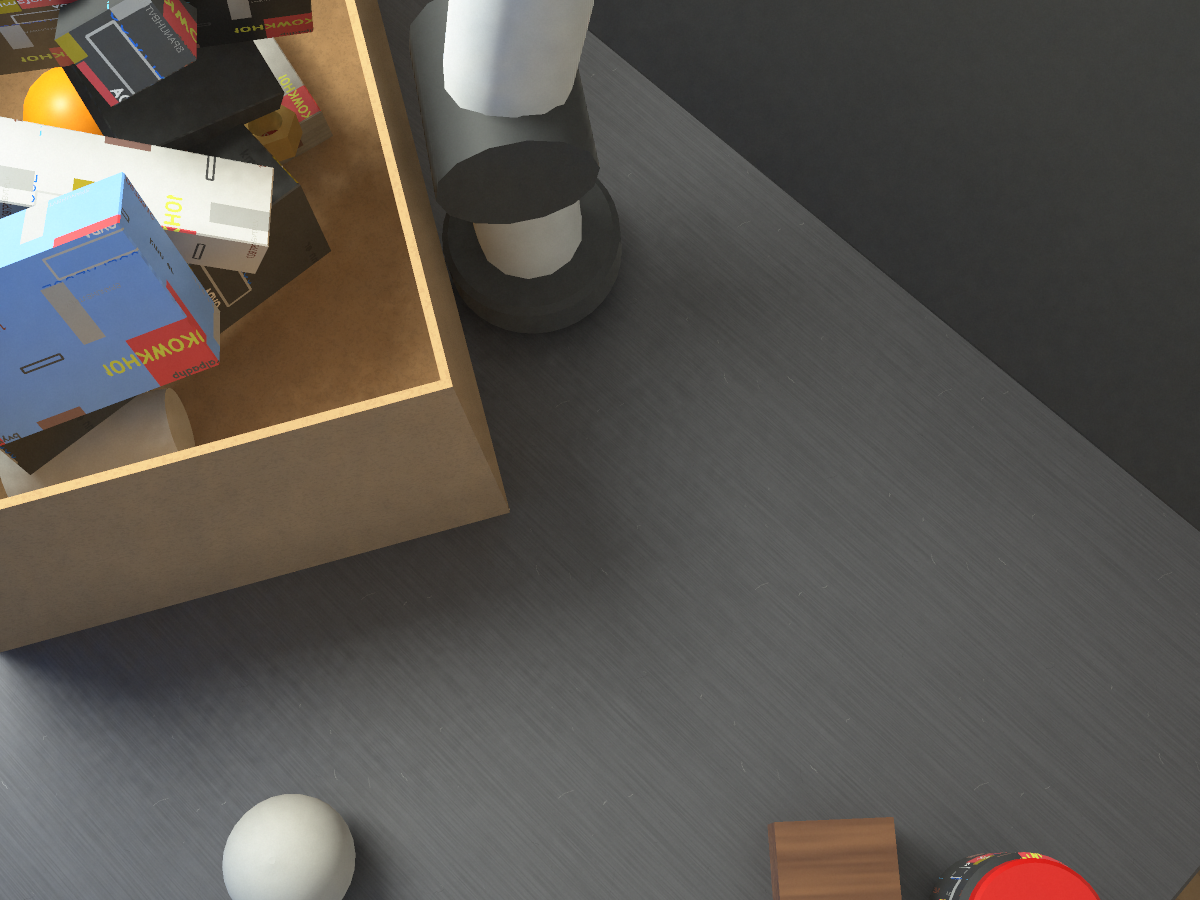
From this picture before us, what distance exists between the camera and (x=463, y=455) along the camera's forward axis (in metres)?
0.675

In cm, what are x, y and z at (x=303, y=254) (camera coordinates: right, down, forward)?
(-16.4, -10.8, 77.0)

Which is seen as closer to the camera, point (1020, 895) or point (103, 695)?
point (1020, 895)

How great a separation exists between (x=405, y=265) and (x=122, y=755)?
324 millimetres

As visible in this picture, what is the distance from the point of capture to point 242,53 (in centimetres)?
73.0

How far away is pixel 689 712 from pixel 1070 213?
61.1cm

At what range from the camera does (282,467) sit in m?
0.622

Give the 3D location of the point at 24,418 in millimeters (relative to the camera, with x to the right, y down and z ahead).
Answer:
(-271, -15, 653)

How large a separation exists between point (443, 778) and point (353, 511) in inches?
6.23

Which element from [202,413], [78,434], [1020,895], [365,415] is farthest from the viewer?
[202,413]

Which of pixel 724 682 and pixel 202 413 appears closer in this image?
pixel 724 682

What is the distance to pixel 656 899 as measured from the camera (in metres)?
0.732

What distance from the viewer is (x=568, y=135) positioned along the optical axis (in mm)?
637

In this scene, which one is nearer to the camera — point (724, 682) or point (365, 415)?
point (365, 415)

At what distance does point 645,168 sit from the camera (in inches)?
33.58

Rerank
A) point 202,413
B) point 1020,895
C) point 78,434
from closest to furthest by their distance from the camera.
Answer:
1. point 1020,895
2. point 78,434
3. point 202,413

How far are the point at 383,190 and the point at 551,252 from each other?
14.2 cm

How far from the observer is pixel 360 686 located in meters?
0.771

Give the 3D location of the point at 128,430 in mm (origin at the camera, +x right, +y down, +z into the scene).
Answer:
(-256, -11, 755)

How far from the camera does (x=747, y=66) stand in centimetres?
136.7

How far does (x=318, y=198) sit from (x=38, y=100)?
16.7 centimetres

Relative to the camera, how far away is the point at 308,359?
825mm

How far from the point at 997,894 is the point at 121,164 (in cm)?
52.8
